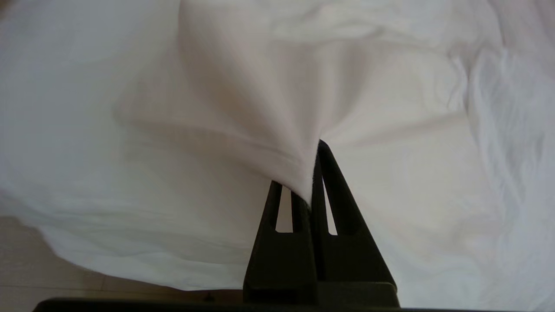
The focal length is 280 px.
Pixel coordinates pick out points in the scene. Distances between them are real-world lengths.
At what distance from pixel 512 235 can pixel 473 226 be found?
9.8cm

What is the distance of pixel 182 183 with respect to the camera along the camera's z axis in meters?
0.336

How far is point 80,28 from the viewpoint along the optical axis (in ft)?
1.077

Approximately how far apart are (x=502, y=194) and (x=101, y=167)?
661 mm

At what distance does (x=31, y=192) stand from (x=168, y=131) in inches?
5.68

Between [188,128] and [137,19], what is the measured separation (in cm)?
15.6

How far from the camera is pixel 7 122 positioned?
0.950 feet

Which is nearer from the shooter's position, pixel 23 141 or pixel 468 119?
pixel 23 141

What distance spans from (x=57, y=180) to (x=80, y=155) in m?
0.034

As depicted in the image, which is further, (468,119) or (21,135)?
(468,119)

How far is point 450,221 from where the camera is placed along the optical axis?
46.5cm

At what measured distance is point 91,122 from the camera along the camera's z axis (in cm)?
32.5

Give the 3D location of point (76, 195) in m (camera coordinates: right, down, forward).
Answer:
(-0.215, 0.037, 0.297)

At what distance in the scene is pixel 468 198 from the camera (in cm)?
48.2

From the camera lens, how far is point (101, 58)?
1.101 feet

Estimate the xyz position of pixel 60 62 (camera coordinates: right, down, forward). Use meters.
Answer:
(-0.251, -0.112, 0.321)

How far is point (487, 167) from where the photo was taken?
520 millimetres

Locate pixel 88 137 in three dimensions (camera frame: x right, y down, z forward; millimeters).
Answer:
(-218, -26, 321)

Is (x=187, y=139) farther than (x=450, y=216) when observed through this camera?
No

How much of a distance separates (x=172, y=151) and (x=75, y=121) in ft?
0.369

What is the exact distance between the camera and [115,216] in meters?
0.309
